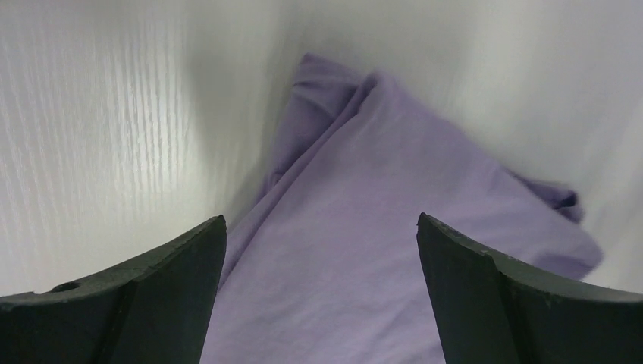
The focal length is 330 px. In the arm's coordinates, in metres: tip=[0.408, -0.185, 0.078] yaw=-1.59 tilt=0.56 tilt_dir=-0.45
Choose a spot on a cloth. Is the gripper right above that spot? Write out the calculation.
Cloth: at (322, 302)
Where the gripper would land: (300, 181)
Error right in the image: about 0.014 m
Error up in the image: about -0.102 m
Image right, in the arm's axes = (cos(yaw), sin(yaw)) = (cos(-1.59), sin(-1.59)) = (-0.019, -1.000)
Image up, in the arm's axes = (-sin(yaw), cos(yaw)) = (1.000, -0.019)
Move = error right * image right + error up * image up = 0.014 * (-0.019, -1.000) + (-0.102) * (1.000, -0.019) = (-0.102, -0.012) m
New position = tip + move = (0.408, -0.185) + (-0.102, -0.012) = (0.306, -0.197) m
Length of the move = sqrt((-0.102)^2 + (-0.012)^2) = 0.103 m
Lined up (within 0.02 m)? 0.103 >= 0.02, so no
